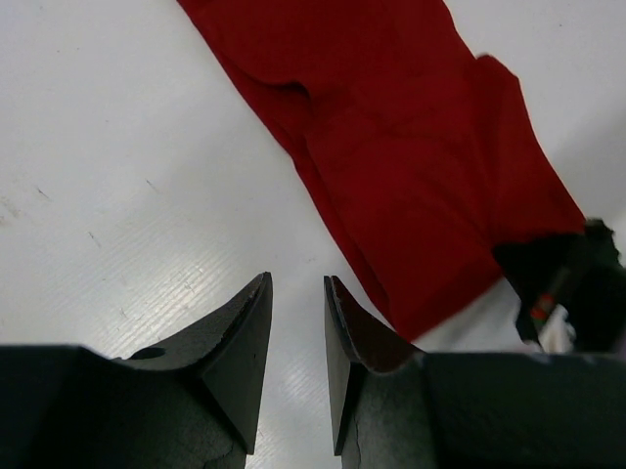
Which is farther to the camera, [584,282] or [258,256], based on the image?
[258,256]

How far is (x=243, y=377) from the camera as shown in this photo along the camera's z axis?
0.088m

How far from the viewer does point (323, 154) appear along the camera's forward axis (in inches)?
13.37

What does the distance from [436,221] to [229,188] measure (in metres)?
0.190

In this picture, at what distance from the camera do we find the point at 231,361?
7.6 centimetres

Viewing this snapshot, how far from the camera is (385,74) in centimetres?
35.4

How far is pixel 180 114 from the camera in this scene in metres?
0.339

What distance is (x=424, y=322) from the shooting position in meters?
0.339

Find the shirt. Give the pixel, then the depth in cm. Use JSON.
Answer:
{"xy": [411, 147], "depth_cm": 35.2}

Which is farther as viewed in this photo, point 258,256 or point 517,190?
point 517,190

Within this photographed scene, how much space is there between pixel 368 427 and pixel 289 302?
27.9cm

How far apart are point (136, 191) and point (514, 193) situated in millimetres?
343

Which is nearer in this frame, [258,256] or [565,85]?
[258,256]

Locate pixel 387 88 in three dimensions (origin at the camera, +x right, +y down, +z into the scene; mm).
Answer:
(71, -138, 353)

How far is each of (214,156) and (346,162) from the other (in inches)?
4.61

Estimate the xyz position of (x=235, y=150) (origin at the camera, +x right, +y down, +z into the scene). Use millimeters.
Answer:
(-68, -77, 342)

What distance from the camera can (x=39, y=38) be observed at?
13.02 inches

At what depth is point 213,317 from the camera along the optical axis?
3.85 inches
